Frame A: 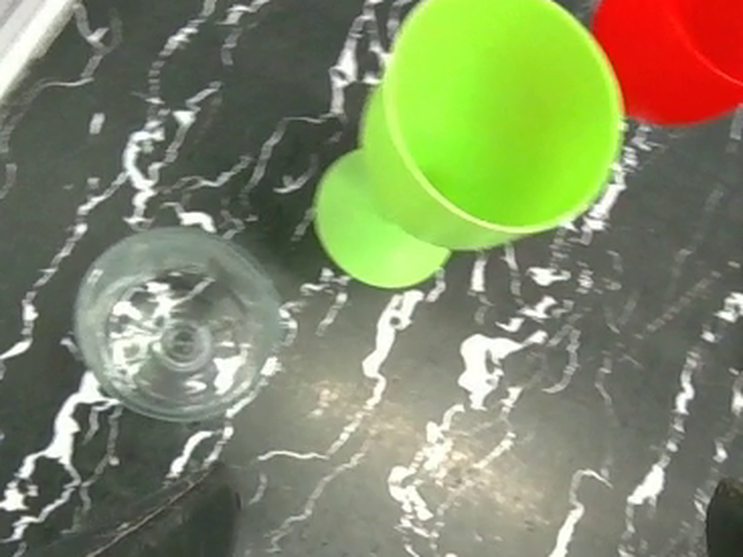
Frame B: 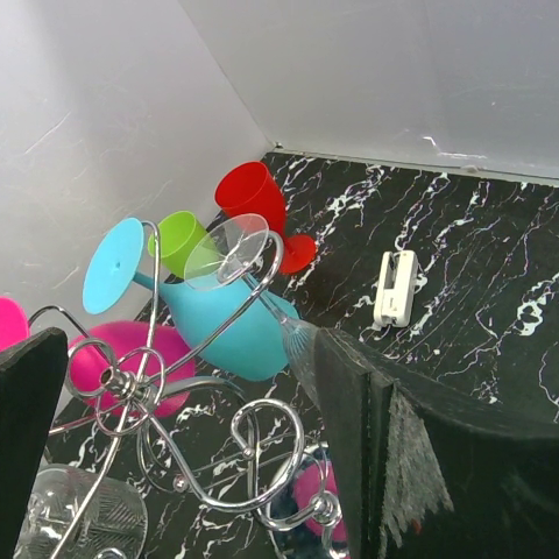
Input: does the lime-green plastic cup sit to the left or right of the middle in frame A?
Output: right
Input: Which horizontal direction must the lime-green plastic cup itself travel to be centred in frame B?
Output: right
